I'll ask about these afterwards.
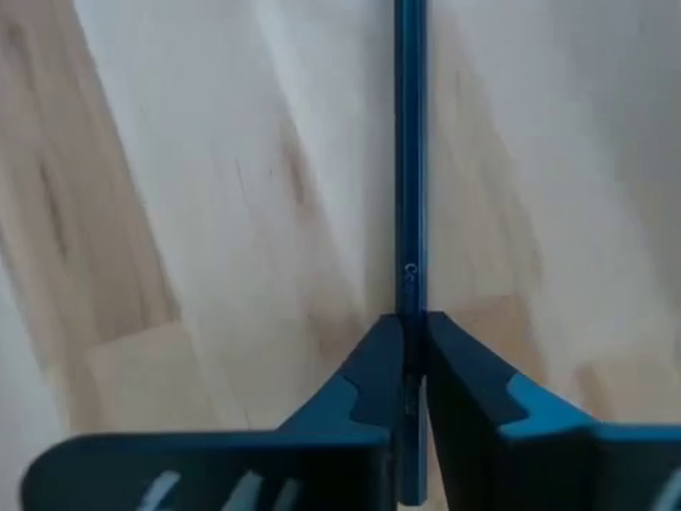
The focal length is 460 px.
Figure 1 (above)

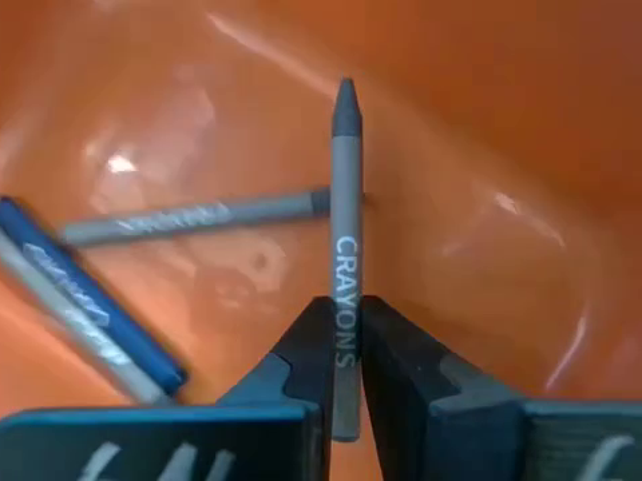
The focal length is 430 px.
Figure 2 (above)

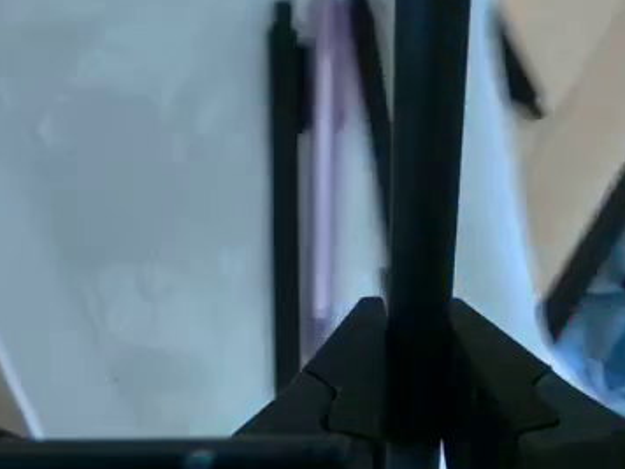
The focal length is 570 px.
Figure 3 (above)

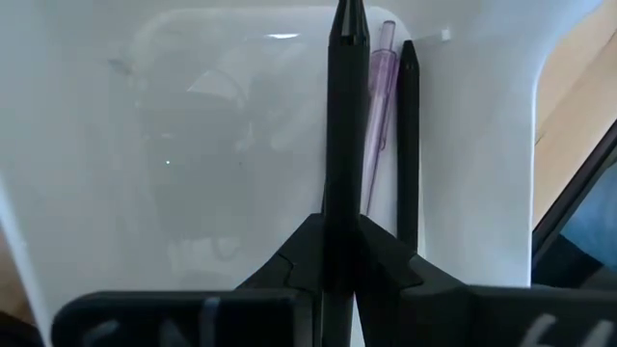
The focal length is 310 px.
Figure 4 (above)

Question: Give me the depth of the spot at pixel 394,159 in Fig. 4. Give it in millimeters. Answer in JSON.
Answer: {"result_mm": 155}

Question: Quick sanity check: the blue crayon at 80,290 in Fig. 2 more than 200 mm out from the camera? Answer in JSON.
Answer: {"result": false}

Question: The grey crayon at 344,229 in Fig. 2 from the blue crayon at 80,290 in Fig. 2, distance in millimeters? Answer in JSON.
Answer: {"result_mm": 84}

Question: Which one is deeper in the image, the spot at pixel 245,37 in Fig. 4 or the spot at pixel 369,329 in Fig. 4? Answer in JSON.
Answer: {"result": "spot at pixel 245,37 in Fig. 4"}

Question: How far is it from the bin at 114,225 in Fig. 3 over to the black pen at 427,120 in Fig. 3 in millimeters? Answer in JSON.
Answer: {"result_mm": 142}

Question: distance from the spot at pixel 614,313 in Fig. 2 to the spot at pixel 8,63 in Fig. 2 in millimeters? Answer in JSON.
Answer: {"result_mm": 186}

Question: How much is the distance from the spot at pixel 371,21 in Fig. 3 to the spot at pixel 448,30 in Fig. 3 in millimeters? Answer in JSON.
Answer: {"result_mm": 149}

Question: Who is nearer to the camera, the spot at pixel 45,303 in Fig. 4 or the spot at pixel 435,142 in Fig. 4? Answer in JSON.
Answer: {"result": "spot at pixel 45,303 in Fig. 4"}

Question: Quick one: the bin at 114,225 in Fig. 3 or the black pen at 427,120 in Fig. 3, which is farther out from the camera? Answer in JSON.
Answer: {"result": "bin"}

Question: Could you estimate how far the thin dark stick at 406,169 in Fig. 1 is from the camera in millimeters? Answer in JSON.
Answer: {"result_mm": 95}

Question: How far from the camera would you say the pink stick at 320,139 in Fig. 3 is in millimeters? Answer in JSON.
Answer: {"result_mm": 207}

